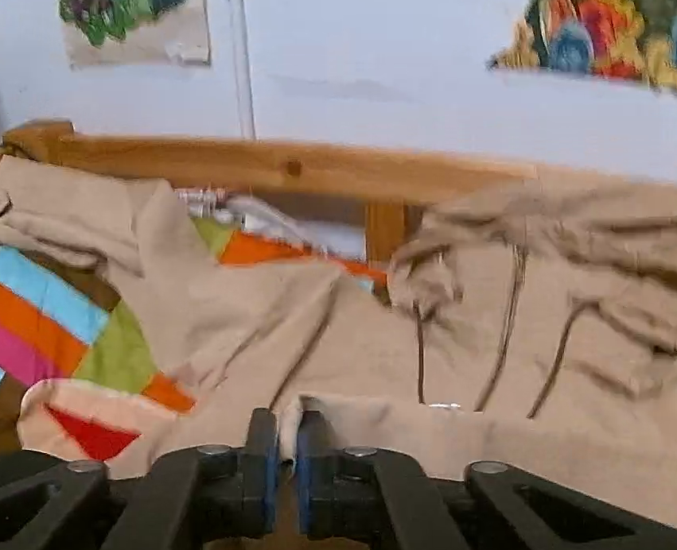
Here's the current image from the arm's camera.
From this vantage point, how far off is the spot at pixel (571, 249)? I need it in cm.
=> 52 centimetres
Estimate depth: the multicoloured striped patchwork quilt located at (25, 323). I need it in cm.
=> 55 centimetres
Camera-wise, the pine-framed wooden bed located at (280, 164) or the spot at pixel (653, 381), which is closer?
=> The spot at pixel (653, 381)
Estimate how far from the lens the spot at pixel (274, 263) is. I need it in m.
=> 0.62 metres
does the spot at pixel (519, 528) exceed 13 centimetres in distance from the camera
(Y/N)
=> N
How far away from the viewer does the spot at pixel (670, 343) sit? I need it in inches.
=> 17 inches
